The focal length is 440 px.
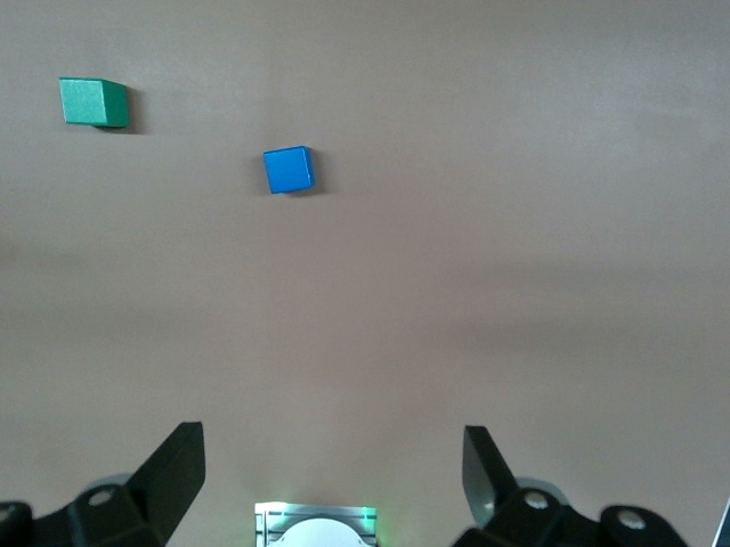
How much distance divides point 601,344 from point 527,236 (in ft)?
0.655

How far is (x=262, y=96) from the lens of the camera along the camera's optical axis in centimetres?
54.2

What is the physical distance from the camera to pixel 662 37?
0.528m

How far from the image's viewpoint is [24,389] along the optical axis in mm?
640

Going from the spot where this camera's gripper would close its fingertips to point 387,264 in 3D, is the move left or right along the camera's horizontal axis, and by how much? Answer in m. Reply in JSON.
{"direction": "right", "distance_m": 0.037}

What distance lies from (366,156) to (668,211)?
40.8cm

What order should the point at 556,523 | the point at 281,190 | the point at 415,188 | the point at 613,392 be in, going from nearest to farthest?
the point at 556,523, the point at 281,190, the point at 415,188, the point at 613,392

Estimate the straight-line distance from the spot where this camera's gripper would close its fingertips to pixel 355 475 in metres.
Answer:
0.578

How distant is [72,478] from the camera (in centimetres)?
68.0

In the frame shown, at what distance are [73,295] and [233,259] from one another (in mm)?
231

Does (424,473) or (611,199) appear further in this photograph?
(424,473)

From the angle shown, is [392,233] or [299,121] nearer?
[299,121]

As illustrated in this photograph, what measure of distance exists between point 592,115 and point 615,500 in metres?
0.595

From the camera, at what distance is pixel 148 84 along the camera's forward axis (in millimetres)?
537

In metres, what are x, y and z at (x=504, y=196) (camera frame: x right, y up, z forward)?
(0.179, 0.103, 0.576)

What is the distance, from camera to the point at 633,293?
611mm

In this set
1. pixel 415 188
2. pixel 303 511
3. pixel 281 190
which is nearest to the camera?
pixel 281 190

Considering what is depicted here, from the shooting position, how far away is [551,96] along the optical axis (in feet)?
1.786

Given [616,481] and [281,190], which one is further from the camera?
[616,481]

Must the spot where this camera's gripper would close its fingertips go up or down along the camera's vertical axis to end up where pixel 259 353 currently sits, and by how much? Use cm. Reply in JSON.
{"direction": "down", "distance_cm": 5.2}

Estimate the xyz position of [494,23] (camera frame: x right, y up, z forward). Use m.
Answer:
(0.151, 0.301, 0.523)

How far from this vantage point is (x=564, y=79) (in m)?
0.539

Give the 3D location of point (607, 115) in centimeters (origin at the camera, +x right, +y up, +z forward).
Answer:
(30.1, 20.1, 55.1)

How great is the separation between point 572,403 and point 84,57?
80.1cm

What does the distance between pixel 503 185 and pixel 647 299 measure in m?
0.267

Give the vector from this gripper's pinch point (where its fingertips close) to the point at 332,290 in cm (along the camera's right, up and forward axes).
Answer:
(-3.8, 4.0, 44.2)

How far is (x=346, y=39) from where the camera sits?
52.6 centimetres
